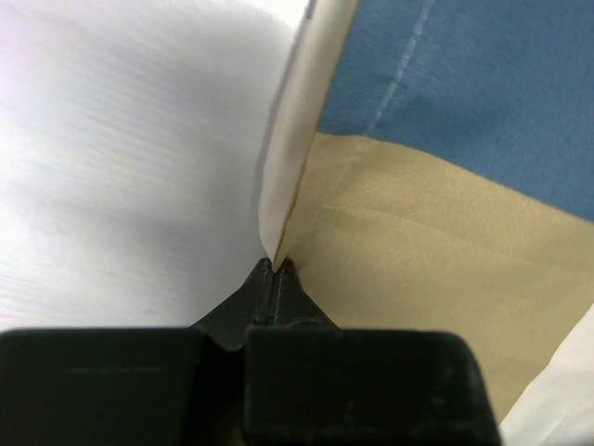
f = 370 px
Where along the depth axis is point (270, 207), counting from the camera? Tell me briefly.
The distance between the lens and point (270, 207) is 0.14 metres.
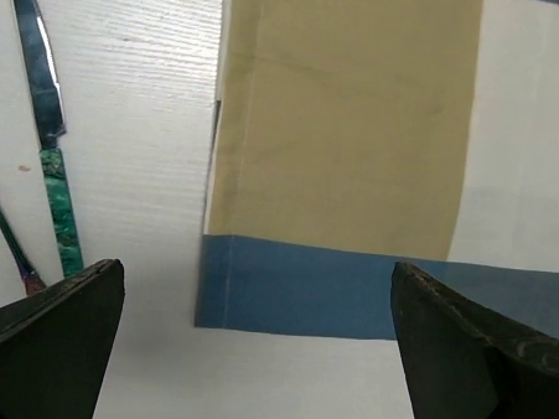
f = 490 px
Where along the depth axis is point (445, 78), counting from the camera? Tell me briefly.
The distance between the lens and point (445, 78) is 0.34 metres.
